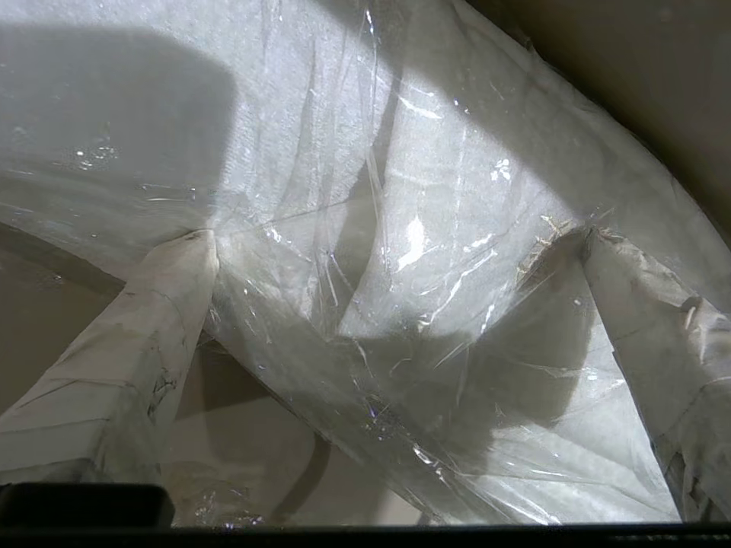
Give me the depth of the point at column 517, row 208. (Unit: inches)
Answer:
5.6 inches.
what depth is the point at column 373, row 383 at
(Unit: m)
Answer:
0.140 meters.
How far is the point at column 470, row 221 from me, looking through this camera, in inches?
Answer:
5.6 inches.
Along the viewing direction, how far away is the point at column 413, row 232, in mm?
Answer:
139 millimeters.
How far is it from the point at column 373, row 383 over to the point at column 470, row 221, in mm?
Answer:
54 millimeters.
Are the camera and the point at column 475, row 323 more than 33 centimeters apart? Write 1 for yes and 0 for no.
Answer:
0
